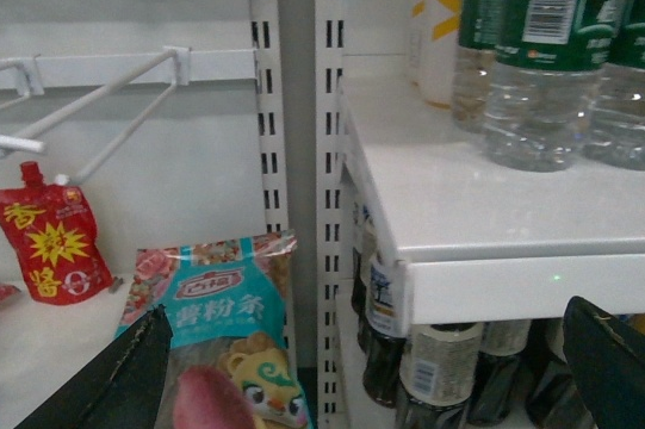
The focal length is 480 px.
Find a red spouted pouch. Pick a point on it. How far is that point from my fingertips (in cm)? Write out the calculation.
Where the fingertips would meet: at (363, 330), depth ≈ 10.0 cm
Red spouted pouch: at (45, 221), depth ≈ 52.4 cm
Ahead = object depth − fingertip depth = 52.4 − 10.0 = 42.4 cm
Right of the fingertips ≈ -31.2 cm
Down from the fingertips ≈ -2.4 cm
Straight-line distance = √(ahead² + right² + down²) = √(42.4² + (-31.2)² + (-2.4)²) = 52.7 cm
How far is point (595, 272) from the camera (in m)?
0.233
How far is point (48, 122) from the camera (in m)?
0.199
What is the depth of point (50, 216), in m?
0.523
